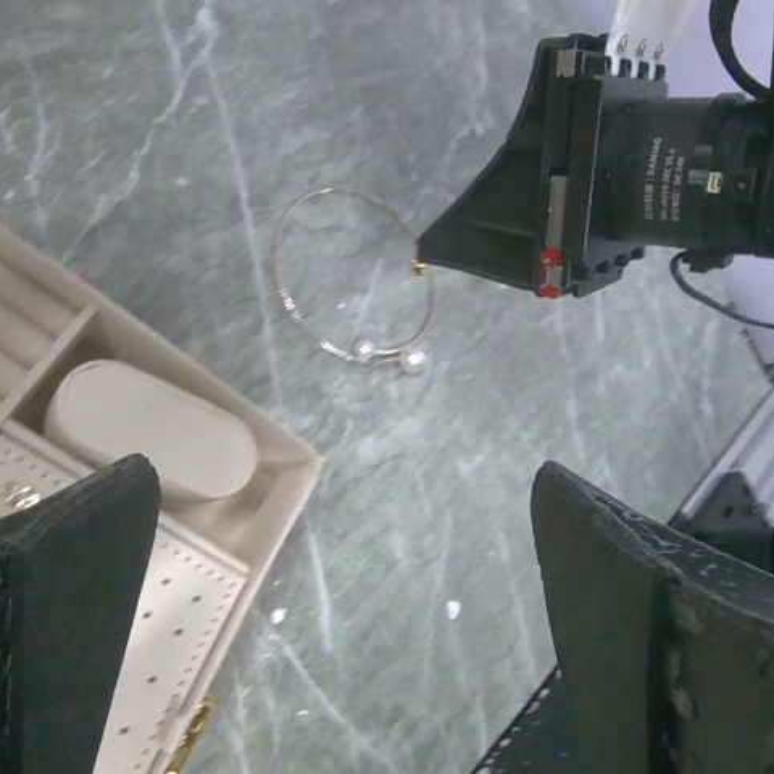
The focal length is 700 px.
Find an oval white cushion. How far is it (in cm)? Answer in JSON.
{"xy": [118, 415], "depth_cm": 23.3}
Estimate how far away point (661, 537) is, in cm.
10.0
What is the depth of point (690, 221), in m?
0.257
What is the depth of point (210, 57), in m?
0.394
